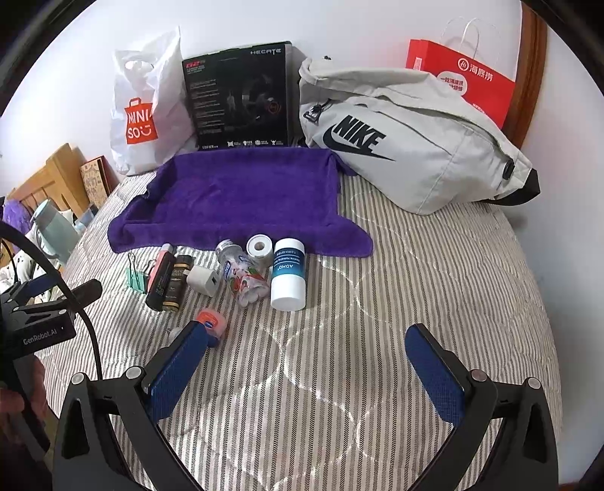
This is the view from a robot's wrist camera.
(1) Which is further into the scene, the blue label at (x=288, y=261) or the white Miniso plastic bag at (x=151, y=125)?
Solution: white Miniso plastic bag
(2) I'd like to know the width of the blue label at (x=288, y=261). Answer in centimeters. Just the number.
Solution: 3.3
